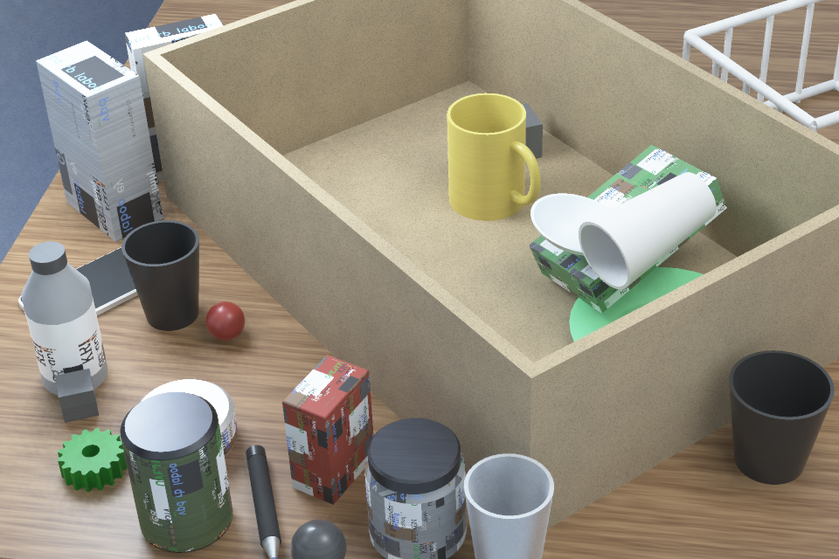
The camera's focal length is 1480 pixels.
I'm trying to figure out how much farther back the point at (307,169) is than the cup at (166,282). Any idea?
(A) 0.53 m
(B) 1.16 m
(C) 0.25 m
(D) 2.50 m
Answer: C
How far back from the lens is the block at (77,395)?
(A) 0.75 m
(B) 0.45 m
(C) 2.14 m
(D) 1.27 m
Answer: D
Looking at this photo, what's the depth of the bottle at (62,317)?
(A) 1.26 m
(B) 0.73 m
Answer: A
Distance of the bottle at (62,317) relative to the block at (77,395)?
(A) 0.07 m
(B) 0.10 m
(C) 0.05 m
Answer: A
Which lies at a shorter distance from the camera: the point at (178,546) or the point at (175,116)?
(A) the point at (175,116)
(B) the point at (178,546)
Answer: B
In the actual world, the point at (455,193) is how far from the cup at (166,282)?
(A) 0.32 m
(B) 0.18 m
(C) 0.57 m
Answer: A
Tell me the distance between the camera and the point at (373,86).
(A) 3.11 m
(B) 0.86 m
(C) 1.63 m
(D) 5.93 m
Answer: C
